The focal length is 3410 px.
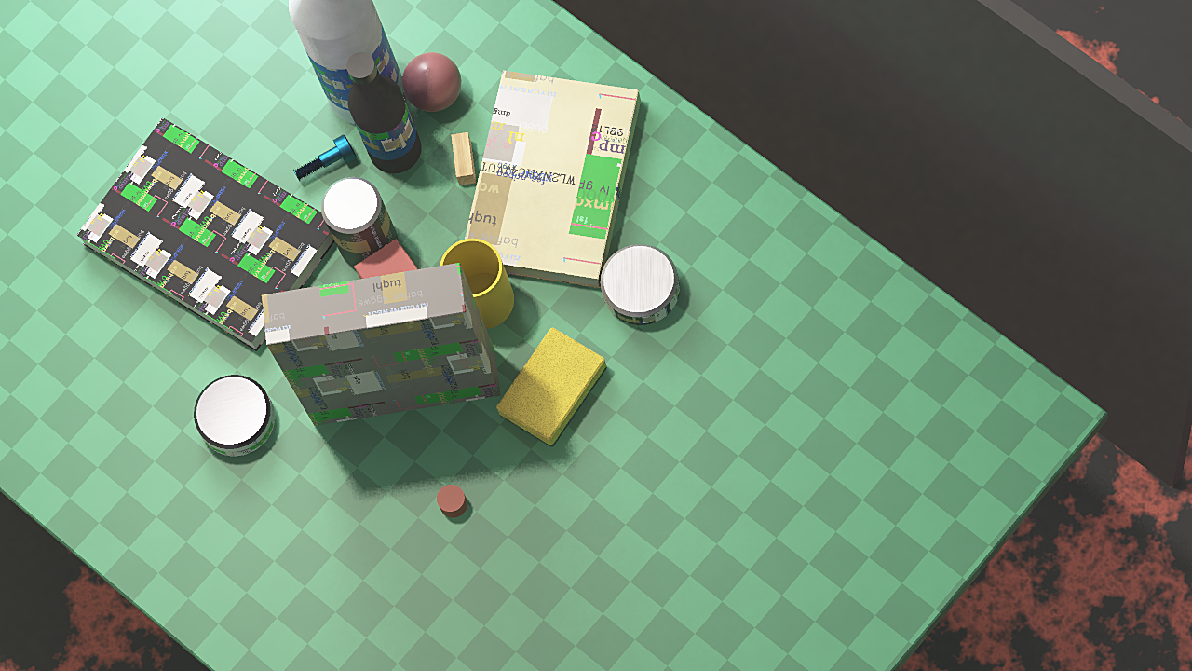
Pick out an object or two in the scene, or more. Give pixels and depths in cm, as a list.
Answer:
- box (382, 344): 352.5 cm
- can (357, 218): 367.8 cm

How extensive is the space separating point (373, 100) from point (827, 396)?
0.583 m

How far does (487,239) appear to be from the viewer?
12.317ft

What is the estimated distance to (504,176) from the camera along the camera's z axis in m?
3.777

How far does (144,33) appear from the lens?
3916mm

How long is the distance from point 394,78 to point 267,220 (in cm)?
21.1

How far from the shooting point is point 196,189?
3.811 metres

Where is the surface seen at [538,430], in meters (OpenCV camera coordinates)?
(-0.062, 0.102, 3.676)

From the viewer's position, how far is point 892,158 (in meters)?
4.016

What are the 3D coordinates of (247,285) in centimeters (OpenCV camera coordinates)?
(-38.5, -5.5, 376.6)

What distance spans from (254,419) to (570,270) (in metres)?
0.380

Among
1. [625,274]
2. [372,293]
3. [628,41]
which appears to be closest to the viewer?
[372,293]

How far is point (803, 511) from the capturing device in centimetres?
364.4

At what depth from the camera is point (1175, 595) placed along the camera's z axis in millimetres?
4241

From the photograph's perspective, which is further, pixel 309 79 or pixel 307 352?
pixel 309 79

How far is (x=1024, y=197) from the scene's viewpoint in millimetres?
3791

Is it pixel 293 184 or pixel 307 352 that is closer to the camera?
pixel 307 352

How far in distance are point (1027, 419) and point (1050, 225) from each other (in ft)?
0.877
